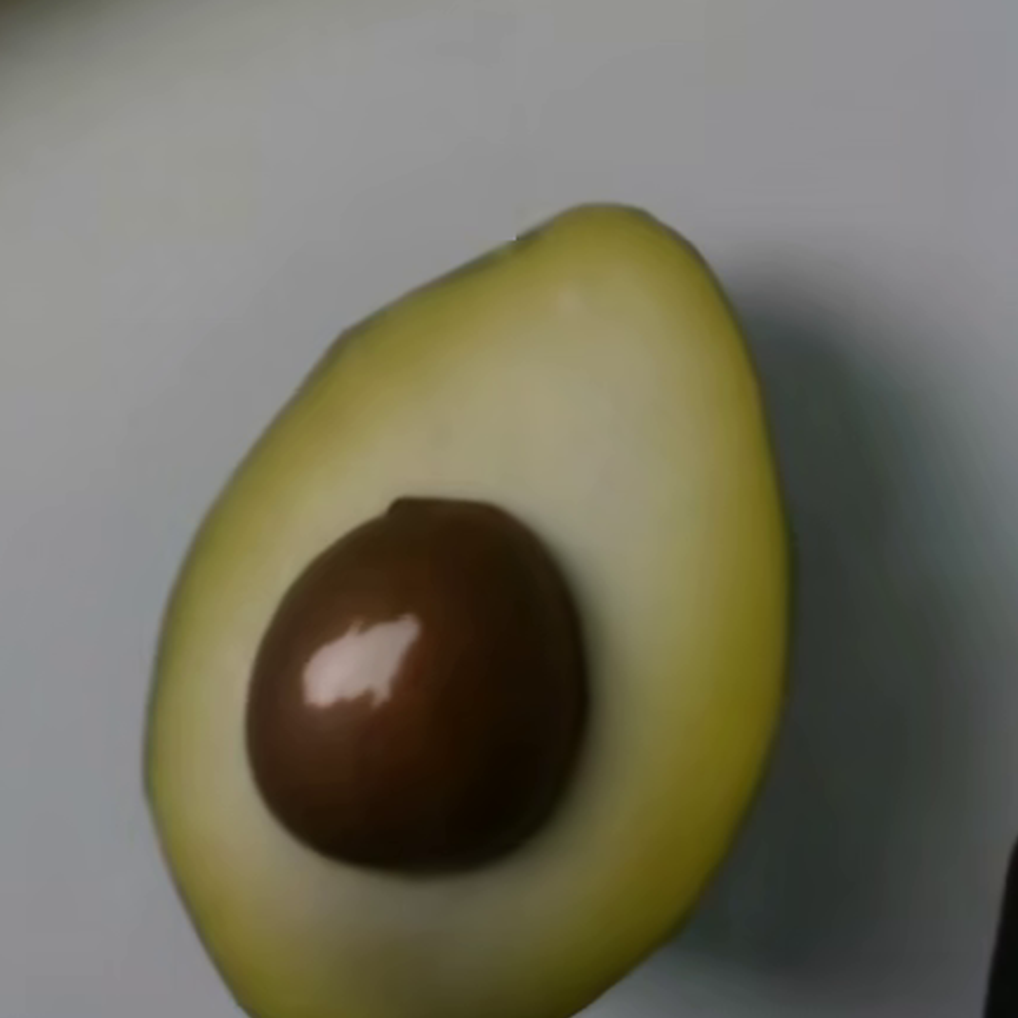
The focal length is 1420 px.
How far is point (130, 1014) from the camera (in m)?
0.205
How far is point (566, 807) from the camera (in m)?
0.138
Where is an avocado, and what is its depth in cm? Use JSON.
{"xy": [472, 649], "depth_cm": 13.1}
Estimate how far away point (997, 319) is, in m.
0.165
